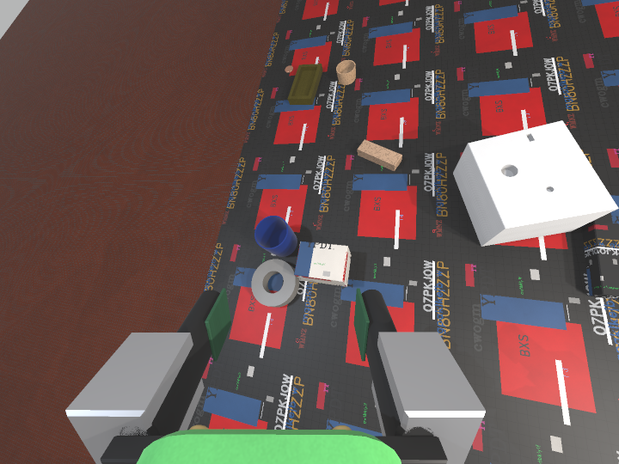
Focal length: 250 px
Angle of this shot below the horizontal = 66°
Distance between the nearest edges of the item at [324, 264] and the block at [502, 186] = 16.7cm
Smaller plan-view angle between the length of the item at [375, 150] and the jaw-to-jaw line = 37°
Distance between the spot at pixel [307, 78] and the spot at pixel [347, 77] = 8.6cm
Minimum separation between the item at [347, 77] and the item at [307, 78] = 3.7cm
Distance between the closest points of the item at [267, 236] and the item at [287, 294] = 0.7cm
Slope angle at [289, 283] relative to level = 0°
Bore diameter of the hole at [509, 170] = 1.6cm
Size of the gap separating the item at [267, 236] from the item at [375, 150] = 16.6cm
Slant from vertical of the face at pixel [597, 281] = 2°
